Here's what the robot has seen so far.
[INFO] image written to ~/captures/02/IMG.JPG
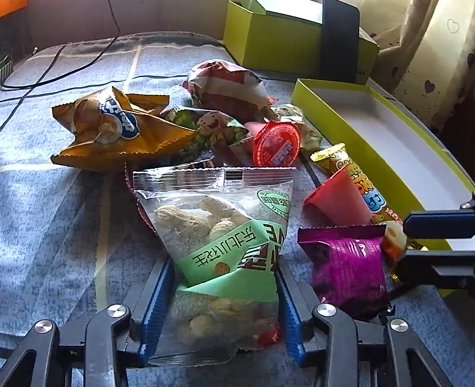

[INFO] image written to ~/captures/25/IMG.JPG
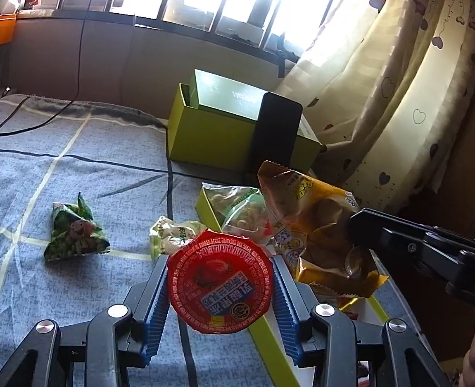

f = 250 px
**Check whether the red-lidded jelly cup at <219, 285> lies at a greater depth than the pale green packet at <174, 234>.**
Nope

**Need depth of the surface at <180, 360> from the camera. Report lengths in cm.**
16.4 cm

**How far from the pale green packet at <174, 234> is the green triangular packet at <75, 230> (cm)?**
10.0 cm

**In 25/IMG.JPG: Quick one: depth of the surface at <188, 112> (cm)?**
36.7 cm

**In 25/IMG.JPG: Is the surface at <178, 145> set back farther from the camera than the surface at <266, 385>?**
Yep

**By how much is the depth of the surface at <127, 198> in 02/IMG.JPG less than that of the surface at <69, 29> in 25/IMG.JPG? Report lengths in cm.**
25.8 cm

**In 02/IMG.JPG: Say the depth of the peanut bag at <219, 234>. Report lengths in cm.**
10.2 cm

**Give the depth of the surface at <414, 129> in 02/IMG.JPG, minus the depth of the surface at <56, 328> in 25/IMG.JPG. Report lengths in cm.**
22.7 cm

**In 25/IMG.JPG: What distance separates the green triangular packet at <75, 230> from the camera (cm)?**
19.2 cm

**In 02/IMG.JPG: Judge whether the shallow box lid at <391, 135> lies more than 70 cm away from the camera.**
Nope

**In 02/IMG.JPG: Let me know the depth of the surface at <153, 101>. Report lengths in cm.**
20.5 cm

